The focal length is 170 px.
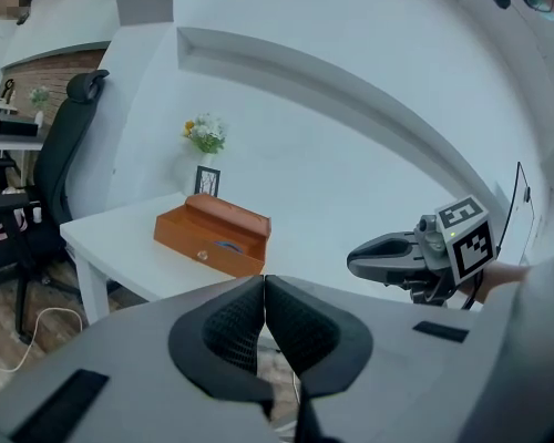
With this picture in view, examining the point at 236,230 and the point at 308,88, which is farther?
the point at 308,88

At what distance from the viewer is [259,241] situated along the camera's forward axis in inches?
17.16

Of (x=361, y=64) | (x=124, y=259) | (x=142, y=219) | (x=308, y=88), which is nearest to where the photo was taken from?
(x=124, y=259)

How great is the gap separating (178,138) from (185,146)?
0.056 meters

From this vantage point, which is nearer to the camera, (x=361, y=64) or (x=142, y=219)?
(x=142, y=219)

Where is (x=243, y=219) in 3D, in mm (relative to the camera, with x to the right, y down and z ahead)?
(-95, -4, 467)

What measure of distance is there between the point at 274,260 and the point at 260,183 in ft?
1.302

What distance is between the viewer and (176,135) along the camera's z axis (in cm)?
66.0

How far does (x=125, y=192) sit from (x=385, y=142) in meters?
1.321

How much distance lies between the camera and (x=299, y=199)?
76.6cm

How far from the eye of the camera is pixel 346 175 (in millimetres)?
741

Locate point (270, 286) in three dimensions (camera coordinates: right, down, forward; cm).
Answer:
(-0.4, 4.1, 10.5)

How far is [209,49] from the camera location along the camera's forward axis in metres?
0.535

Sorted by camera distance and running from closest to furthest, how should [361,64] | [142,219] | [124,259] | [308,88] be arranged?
[124,259] → [142,219] → [361,64] → [308,88]

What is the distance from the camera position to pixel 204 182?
24.15 inches

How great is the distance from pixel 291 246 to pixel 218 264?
36.0 cm

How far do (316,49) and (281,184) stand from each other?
59.6 centimetres

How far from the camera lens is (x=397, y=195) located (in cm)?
77.5

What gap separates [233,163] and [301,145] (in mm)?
323

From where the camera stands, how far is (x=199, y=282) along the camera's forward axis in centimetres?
27.2

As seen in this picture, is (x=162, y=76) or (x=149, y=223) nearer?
(x=149, y=223)

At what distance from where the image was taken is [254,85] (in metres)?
0.611

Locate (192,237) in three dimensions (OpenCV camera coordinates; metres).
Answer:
(-0.163, 0.034, 0.302)
